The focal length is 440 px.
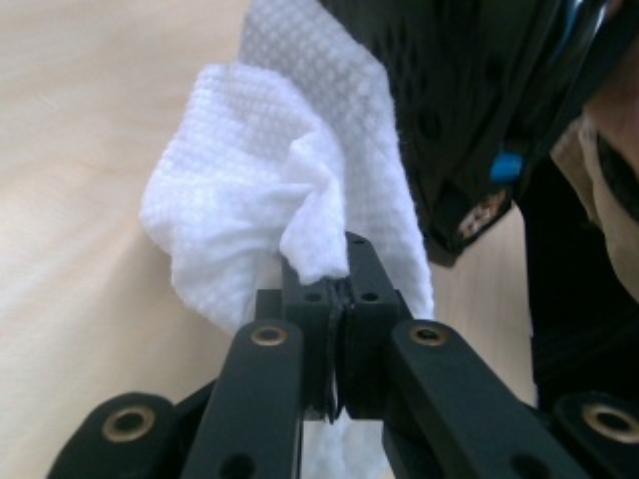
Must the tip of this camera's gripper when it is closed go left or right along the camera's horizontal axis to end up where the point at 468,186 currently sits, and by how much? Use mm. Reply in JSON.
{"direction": "right", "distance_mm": 42}

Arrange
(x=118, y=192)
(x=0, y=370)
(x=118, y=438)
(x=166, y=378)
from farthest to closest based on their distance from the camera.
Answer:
(x=118, y=192)
(x=166, y=378)
(x=0, y=370)
(x=118, y=438)

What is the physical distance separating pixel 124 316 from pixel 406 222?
8.9 cm

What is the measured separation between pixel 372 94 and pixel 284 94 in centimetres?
2.4

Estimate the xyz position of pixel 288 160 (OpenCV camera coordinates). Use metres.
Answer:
(-0.008, -0.019, 0.106)

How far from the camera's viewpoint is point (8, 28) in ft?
0.516

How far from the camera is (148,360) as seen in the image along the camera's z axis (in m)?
0.127

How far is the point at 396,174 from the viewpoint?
0.361 ft

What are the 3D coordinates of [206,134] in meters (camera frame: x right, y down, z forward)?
(-0.033, -0.031, 0.125)

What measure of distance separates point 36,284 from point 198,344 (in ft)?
0.171

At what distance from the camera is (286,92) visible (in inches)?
4.61

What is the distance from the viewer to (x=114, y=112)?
169 millimetres

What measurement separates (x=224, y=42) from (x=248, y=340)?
229 millimetres

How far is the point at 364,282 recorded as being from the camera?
8.3 centimetres

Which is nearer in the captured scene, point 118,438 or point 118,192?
point 118,438

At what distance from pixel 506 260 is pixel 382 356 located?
0.939 ft

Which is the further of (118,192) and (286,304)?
(118,192)

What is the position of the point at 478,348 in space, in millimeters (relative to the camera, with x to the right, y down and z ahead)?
(86, 60, 246)

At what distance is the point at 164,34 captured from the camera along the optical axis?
0.217 metres

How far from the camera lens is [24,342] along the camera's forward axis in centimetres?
10.8

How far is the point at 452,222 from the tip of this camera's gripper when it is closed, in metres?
0.043

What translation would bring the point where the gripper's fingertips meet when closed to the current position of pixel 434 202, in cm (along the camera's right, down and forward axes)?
(3.4, -1.9, 1.9)

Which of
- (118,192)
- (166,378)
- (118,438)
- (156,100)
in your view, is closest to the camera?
(118,438)

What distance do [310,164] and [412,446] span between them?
0.200ft

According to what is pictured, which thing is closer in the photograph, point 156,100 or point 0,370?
point 0,370

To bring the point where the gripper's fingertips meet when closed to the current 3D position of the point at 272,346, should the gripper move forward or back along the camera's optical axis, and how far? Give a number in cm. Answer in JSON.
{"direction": "back", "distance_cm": 4.7}

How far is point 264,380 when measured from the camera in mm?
60
